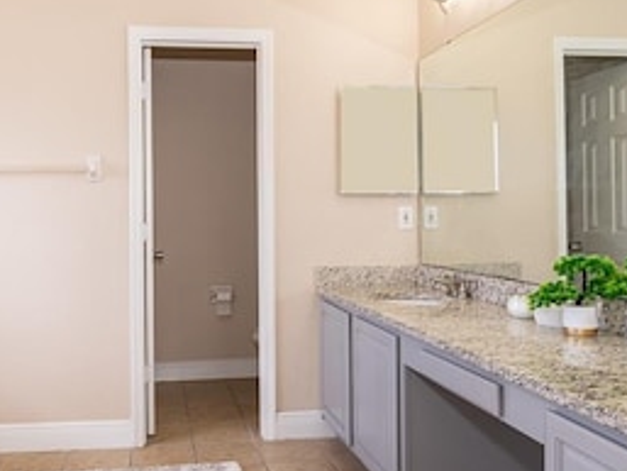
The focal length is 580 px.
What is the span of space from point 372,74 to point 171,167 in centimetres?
175

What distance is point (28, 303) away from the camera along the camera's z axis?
270 centimetres

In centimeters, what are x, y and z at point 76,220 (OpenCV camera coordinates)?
(-121, -7, 273)

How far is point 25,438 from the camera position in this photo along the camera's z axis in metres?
2.69

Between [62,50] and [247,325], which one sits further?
[247,325]

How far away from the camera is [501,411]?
5.29 ft

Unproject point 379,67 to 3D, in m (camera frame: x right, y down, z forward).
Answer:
(0.31, -0.89, 3.11)

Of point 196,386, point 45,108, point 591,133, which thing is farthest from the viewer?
point 196,386

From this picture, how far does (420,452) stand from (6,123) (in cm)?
235

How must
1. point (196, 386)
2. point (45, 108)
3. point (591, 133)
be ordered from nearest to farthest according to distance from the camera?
point (591, 133), point (45, 108), point (196, 386)

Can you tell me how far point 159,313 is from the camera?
13.6ft

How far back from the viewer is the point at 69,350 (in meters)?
2.76

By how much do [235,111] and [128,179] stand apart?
5.45 ft

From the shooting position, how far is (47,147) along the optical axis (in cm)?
267

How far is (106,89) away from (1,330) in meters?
1.31

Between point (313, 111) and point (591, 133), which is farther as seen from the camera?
point (313, 111)

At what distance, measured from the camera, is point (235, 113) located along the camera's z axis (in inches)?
168

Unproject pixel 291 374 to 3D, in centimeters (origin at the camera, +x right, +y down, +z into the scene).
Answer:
(-15, 72, 305)

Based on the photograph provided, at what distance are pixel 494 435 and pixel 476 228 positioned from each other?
91 centimetres

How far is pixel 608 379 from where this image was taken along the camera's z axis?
1.40 metres

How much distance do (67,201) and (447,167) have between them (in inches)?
74.4

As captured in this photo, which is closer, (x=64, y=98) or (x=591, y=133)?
(x=591, y=133)

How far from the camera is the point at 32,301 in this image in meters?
2.70
